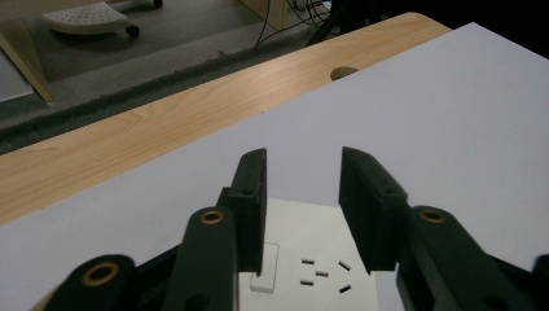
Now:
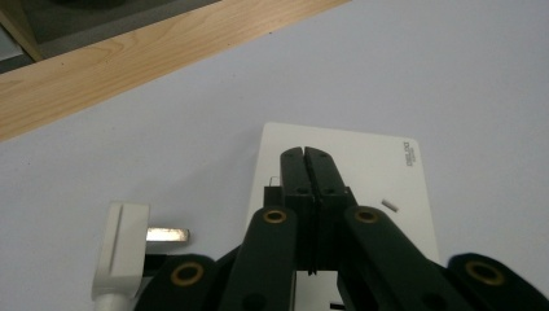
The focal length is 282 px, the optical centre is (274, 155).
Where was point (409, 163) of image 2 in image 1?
hidden
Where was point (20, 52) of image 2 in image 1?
[30, 91]
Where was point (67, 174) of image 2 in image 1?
[99, 233]
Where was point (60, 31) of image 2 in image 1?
[69, 71]
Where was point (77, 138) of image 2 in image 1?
[106, 202]
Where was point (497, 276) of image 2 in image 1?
on the gripper
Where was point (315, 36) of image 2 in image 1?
[298, 116]
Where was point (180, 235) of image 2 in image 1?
hidden
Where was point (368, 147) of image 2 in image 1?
[331, 218]
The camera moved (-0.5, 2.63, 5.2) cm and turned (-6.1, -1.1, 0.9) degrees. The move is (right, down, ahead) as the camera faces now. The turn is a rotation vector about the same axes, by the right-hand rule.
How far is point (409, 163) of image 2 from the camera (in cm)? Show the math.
Same point in image 1: hidden, so can't triangulate
Depth by eye ≈ 14.3 cm
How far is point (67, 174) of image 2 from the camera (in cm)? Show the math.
Same point in image 1: (99, 233)
Lens distortion: small
Without the rotation = (99, 233) rotated by (6.1, 1.1, -0.9) degrees = (111, 203)
Parallax in x = 111 - 67 = 44 px
Pixels from centre = 111 - 274 = -163 px
Depth = (focal length · move right - pixels from centre · move ahead) / parallax = (282 · (-0.5) - (-163) · 5.2) / 44 = (-141 - (-847.6)) / 44 = 706.6 / 44 = 16.1 cm
